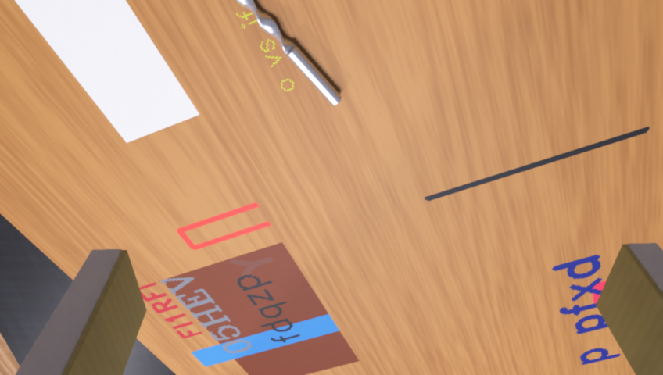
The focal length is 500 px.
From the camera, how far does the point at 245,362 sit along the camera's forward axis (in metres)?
0.315

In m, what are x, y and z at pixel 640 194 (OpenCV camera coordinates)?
(0.148, 0.004, 0.240)

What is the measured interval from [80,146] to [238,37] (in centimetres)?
8.6

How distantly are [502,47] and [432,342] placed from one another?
190 mm

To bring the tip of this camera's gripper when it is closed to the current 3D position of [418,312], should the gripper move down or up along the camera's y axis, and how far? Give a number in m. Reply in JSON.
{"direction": "down", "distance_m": 0.051}

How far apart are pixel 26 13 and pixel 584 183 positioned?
0.793 feet

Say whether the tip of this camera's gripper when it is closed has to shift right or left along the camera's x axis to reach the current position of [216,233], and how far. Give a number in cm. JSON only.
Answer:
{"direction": "left", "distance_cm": 6.6}

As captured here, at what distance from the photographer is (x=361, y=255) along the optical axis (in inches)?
10.21

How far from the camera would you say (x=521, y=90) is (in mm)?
203

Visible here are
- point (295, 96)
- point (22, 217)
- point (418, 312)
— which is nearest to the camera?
point (295, 96)

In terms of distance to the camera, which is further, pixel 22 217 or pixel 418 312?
pixel 418 312

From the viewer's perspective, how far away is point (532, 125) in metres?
0.213

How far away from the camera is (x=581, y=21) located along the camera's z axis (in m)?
0.186

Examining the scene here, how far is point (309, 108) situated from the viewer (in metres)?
0.205

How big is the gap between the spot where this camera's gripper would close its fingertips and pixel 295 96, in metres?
0.107

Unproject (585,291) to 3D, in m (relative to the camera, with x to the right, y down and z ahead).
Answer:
(0.144, 0.059, 0.283)

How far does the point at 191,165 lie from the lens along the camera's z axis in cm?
22.1

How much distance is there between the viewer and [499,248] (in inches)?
10.21

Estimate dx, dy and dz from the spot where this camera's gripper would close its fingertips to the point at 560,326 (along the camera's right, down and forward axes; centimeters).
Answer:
(12.9, 6.3, 18.7)

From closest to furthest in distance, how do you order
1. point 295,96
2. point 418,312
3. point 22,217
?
point 295,96 < point 22,217 < point 418,312

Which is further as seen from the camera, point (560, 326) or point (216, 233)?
point (560, 326)

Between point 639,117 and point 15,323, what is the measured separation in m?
0.338

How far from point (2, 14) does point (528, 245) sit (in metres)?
0.250

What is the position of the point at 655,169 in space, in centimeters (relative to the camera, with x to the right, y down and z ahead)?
(14.9, -0.8, 23.1)

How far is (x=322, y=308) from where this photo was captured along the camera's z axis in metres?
0.285
